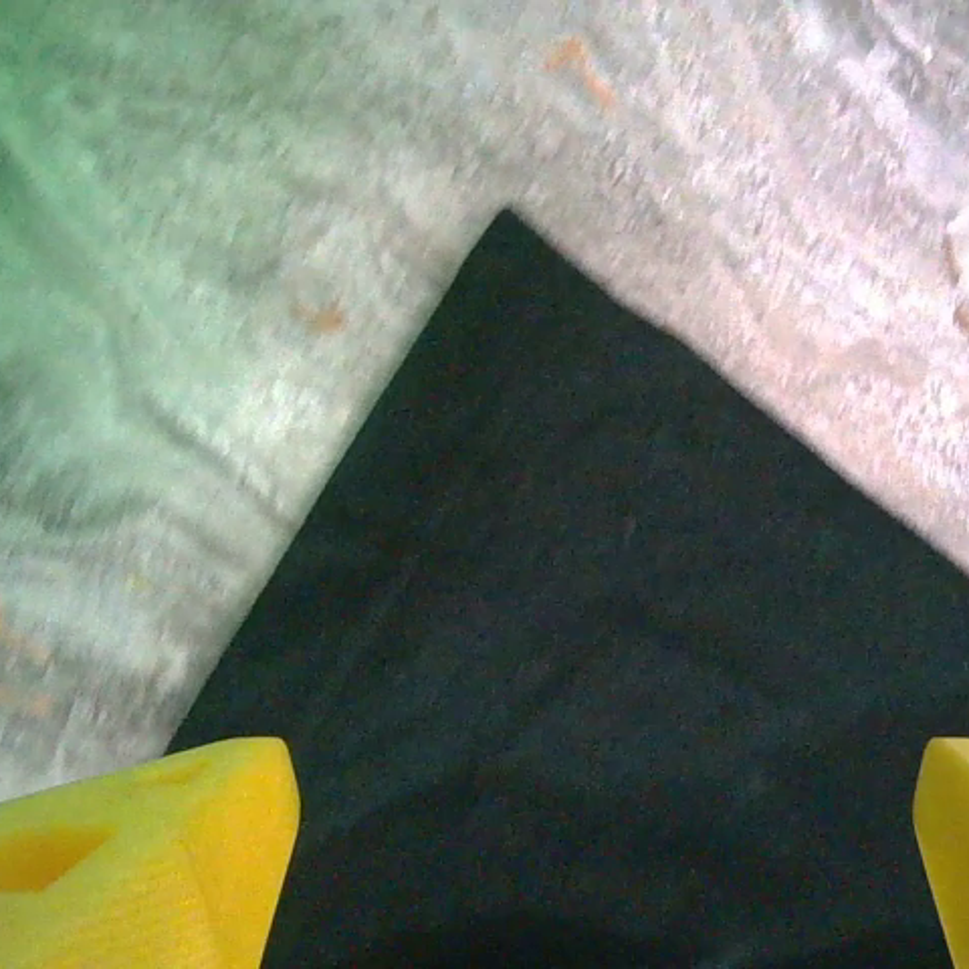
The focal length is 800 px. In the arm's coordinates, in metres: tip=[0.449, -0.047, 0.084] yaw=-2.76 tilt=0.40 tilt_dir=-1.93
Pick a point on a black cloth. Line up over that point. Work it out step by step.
Black cloth: at (608, 675)
Going straight down, the gripper lands at: (513, 614)
Error right in the picture: about 0.019 m
Error up in the picture: about -0.015 m
Picture right, in the arm's axes = (cos(yaw), sin(yaw)) = (cos(-2.76), sin(-2.76)) = (-0.928, -0.372)
Picture up, in the arm's axes = (-sin(yaw), cos(yaw)) = (0.372, -0.928)
Move = error right * picture right + error up * picture up = 0.019 * (-0.928, -0.372) + (-0.015) * (0.372, -0.928) = (-0.023, 0.007) m
Goal = tip + move = (0.449, -0.047) + (-0.023, 0.007) = (0.426, -0.040) m
Length of the move = sqrt((-0.023)^2 + 0.007^2) = 0.024 m
Lined up to begin with (within 0.02 m)? 0.024 >= 0.02, so no
